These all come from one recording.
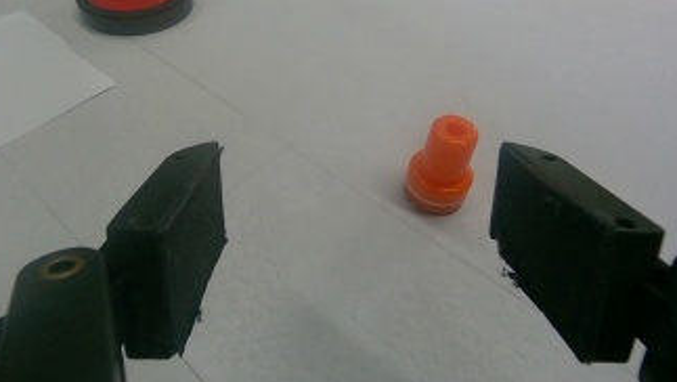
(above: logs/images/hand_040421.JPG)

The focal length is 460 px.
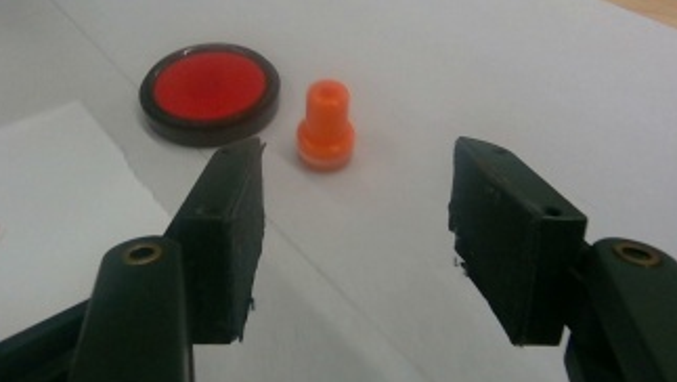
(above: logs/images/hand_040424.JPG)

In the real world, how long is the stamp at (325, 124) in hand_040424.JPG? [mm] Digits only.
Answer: 40
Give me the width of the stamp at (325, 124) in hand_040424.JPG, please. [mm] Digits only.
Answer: 24
